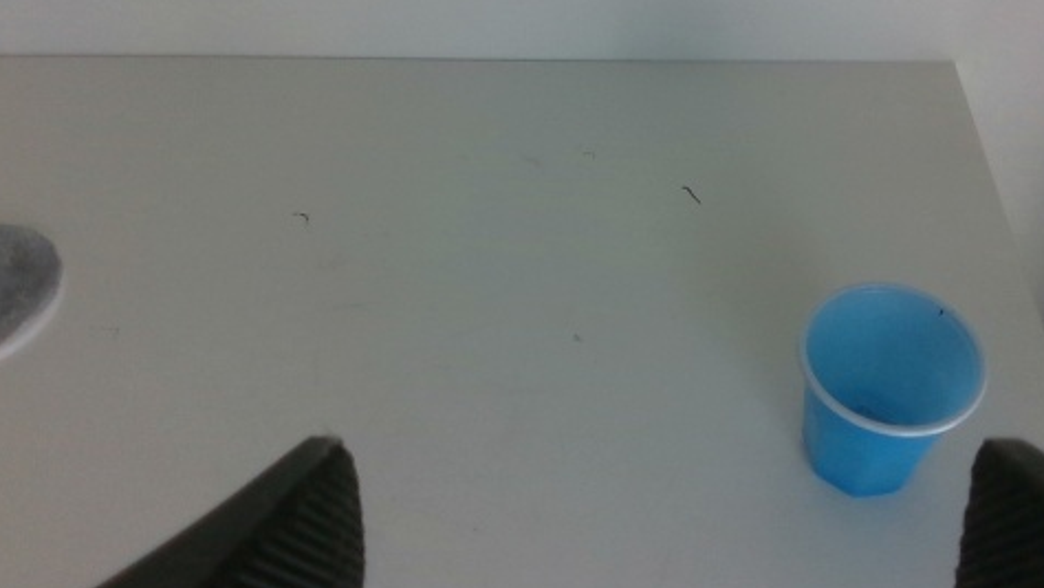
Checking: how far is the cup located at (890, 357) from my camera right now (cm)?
43.1 centimetres

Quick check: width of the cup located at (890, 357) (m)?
0.067 metres

